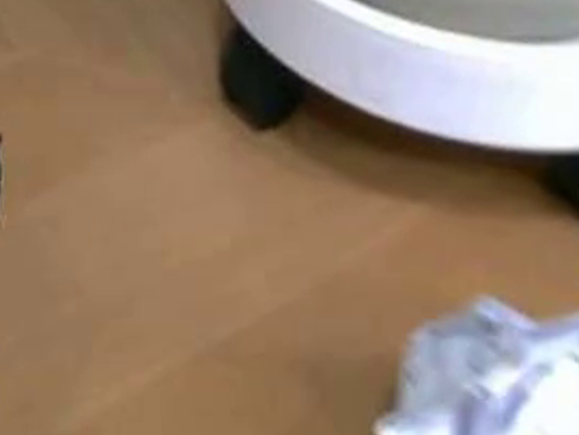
Question: is pixel 347,201 nearer to camera compared to the crumpled white paper near 519,433
Answer: no

Question: Is pixel 440,166 more in the foreground than pixel 526,360?
Answer: no

Question: From this vantage point, how far off is pixel 489,427?
Answer: I'd estimate 291 mm.

Question: How much farther away does pixel 190,35 sit than pixel 173,330?
Answer: My estimate is 195 mm.

